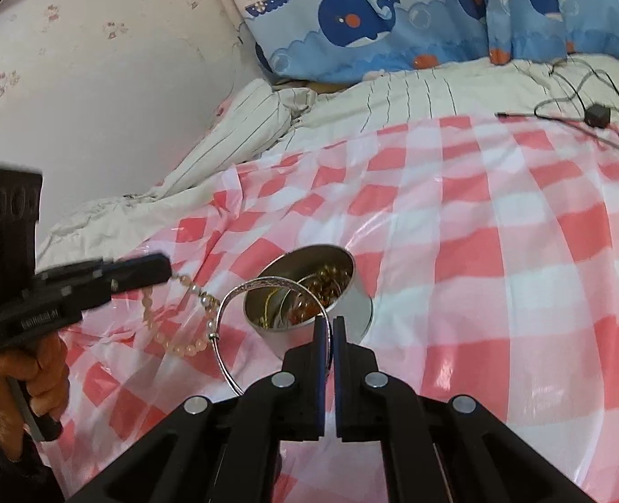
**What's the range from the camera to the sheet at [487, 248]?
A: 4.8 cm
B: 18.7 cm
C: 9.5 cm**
B: 18.7 cm

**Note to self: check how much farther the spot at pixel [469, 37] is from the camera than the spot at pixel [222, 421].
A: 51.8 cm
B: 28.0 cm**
A: 51.8 cm

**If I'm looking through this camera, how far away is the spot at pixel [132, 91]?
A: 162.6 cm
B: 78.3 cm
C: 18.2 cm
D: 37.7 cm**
B: 78.3 cm

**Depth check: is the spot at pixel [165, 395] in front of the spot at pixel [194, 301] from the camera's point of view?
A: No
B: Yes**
B: Yes

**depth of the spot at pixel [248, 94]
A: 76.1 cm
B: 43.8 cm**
A: 76.1 cm

